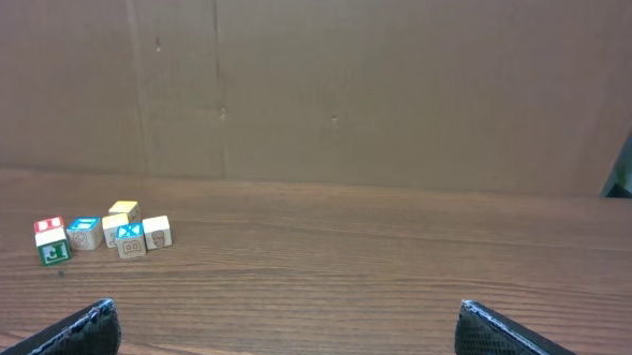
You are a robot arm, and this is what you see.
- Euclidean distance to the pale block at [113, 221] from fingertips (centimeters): 41.3
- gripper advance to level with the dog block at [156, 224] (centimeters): 31.1
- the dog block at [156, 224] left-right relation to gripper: left
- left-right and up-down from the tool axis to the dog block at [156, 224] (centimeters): left by 16.6, down by 15.0
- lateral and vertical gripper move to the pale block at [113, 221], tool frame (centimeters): left by 22.3, down by 14.8
